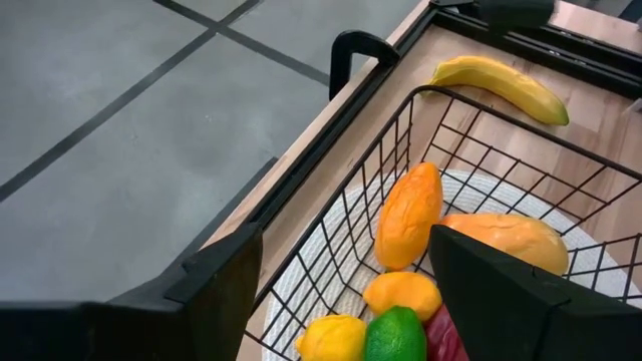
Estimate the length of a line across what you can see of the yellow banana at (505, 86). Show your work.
Actual size ≈ 16.5 cm
Edge pixels: (439, 64), (563, 106)
Apparent size = sqrt((563 - 439)^2 + (106 - 64)^2) = 131 px
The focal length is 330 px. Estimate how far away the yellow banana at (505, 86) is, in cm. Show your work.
Distance = focal length * actual size / apparent size = 330 * 16.5 / 131 = 41.6 cm
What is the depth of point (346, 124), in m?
0.41
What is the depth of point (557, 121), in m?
0.41
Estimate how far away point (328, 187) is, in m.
0.38
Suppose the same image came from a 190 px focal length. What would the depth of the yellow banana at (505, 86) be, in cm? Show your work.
Distance = focal length * actual size / apparent size = 190 * 16.5 / 131 = 23.9 cm
